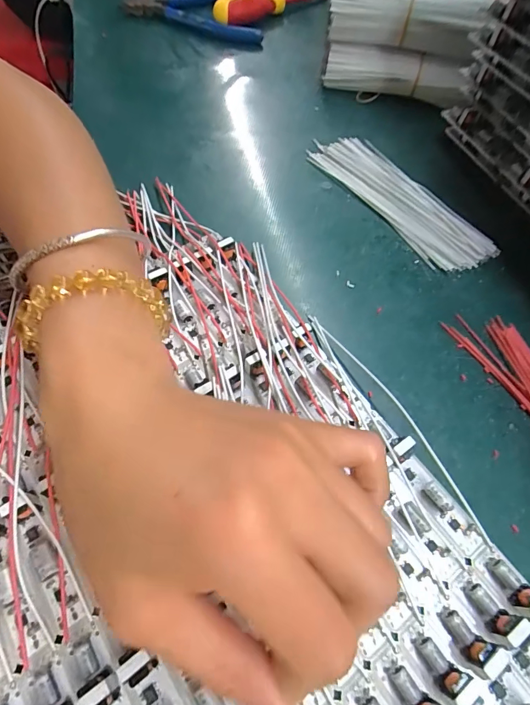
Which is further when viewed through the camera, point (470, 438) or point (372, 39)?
point (372, 39)

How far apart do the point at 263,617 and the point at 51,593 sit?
112mm

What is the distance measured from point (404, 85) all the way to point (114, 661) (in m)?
0.420

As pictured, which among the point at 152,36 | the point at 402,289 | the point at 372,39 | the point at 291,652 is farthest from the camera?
the point at 152,36

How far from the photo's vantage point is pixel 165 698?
141 millimetres

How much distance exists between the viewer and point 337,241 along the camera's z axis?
0.257 m

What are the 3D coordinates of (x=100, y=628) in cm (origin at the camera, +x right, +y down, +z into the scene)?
(-6.4, 10.7, 15.0)

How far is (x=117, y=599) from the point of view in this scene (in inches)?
4.07

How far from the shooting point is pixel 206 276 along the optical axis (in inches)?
8.86

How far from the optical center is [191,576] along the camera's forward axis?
9.3cm

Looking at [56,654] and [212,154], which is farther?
[212,154]

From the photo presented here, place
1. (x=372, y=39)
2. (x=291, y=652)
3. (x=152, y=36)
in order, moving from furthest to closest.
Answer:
(x=152, y=36), (x=372, y=39), (x=291, y=652)

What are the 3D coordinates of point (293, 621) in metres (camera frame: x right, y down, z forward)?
(0.007, 0.063, 0.090)

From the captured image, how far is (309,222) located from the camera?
0.877 ft

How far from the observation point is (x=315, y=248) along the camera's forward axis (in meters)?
0.260

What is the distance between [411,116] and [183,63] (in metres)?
0.216

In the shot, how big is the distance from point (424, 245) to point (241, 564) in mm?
236

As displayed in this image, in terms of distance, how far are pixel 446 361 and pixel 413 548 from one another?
4.03 inches

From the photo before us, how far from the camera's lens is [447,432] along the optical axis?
0.652 feet

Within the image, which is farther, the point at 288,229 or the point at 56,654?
the point at 288,229

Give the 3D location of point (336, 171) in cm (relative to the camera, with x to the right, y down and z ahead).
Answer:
(5.3, -13.5, 28.9)

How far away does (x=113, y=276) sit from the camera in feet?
0.500

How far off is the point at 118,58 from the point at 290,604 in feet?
1.468
